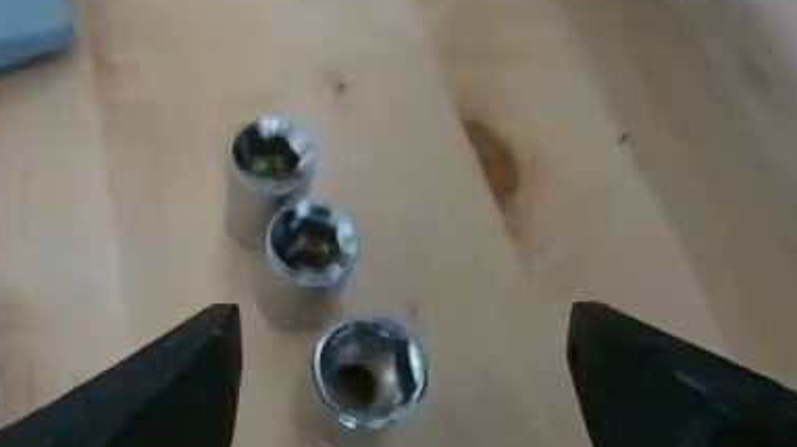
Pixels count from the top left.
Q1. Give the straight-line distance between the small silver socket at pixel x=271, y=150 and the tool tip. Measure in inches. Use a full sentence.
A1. Right now, the small silver socket at pixel x=271, y=150 is 1.8 inches from the gripper tips.

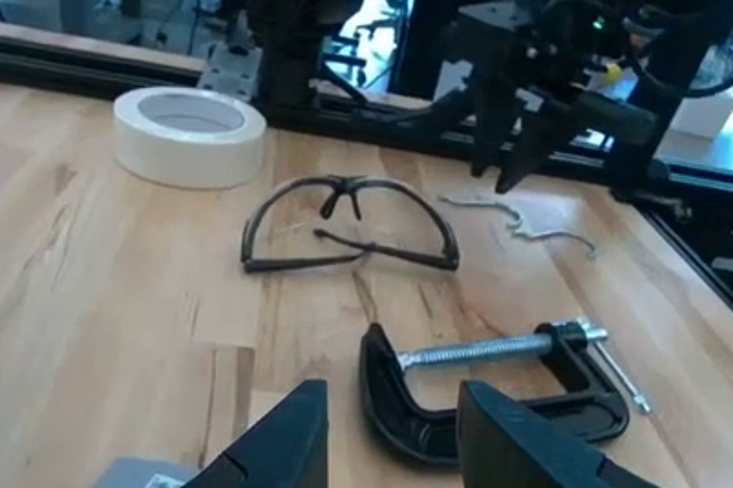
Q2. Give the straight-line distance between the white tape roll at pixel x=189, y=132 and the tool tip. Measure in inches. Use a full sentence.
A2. Right now, the white tape roll at pixel x=189, y=132 is 14.8 inches from the gripper tips.

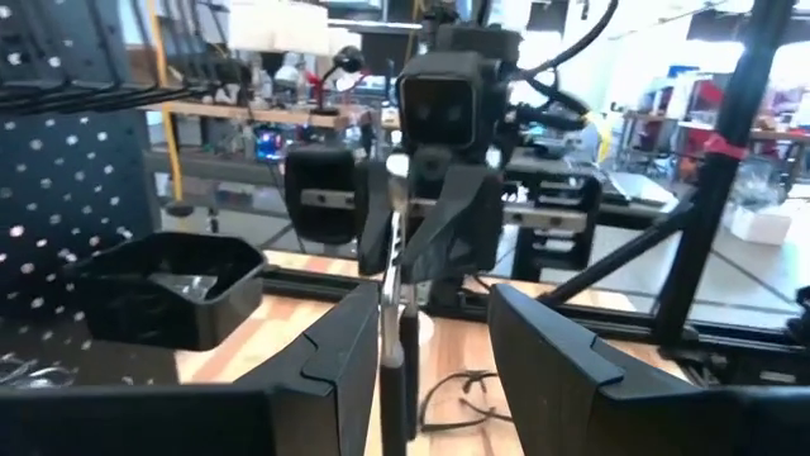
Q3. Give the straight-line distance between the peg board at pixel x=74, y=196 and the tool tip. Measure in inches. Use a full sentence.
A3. Right now, the peg board at pixel x=74, y=196 is 12.3 inches from the gripper tips.

